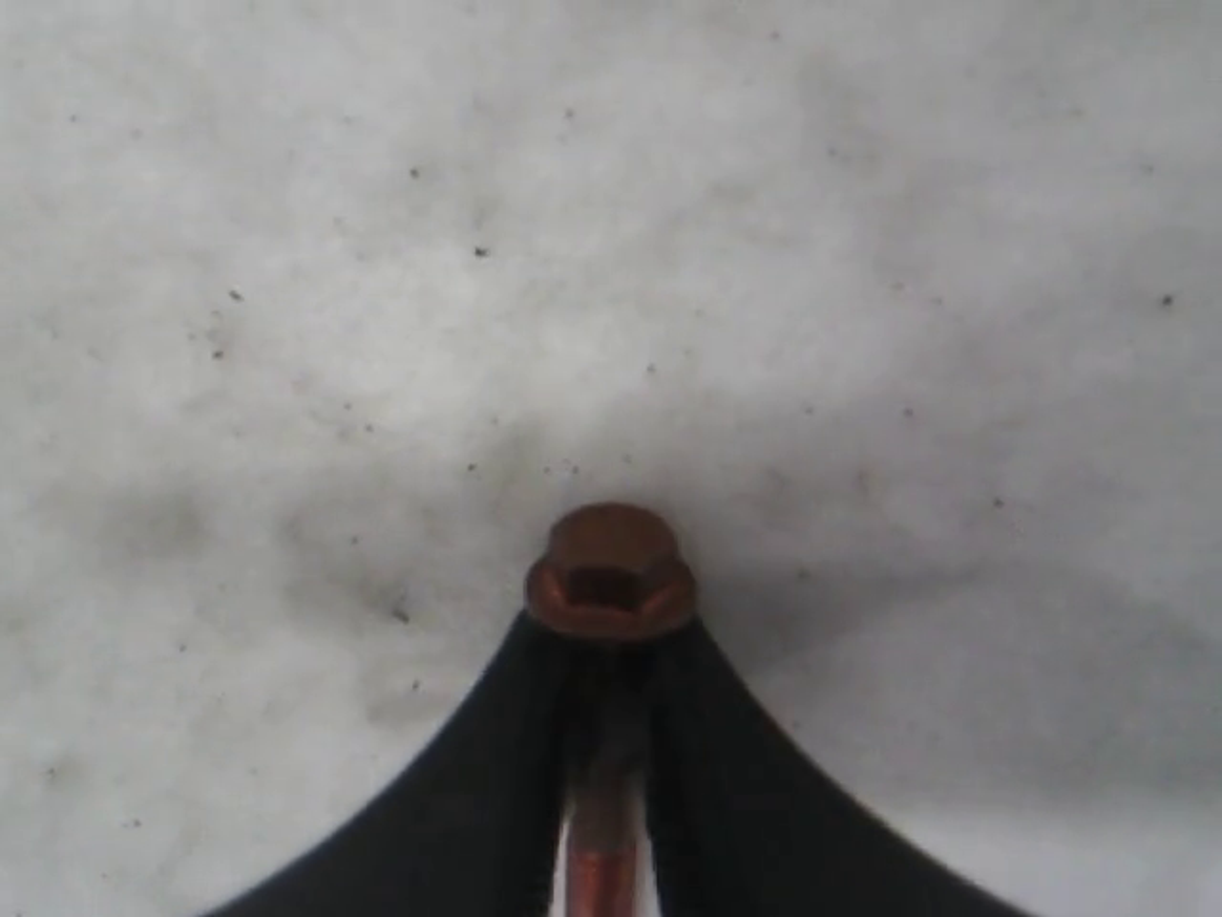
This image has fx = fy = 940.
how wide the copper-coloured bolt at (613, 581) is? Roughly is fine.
0.02 meters
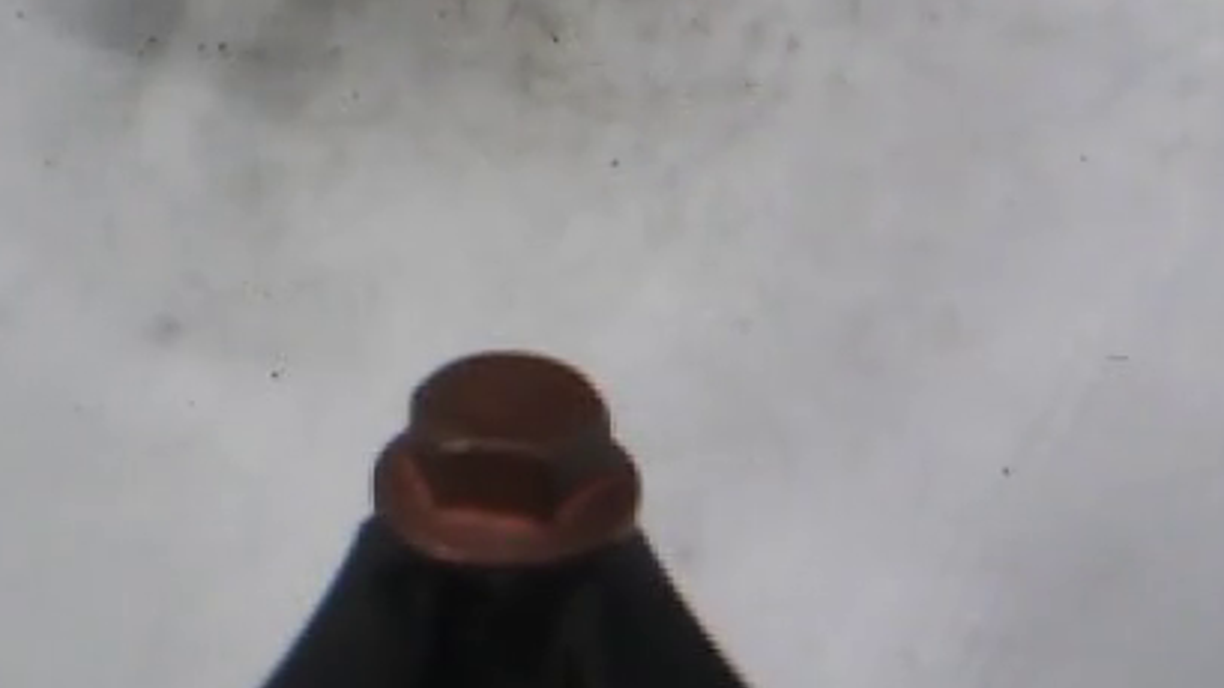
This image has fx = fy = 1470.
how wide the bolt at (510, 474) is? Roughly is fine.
0.02 meters
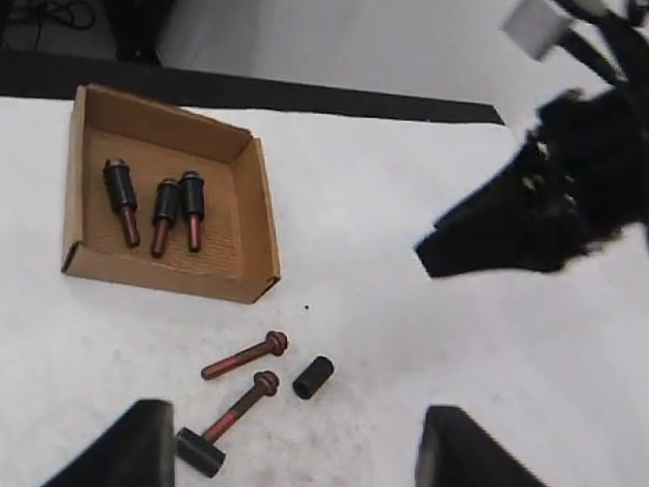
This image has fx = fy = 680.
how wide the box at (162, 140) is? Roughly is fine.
0.16 meters
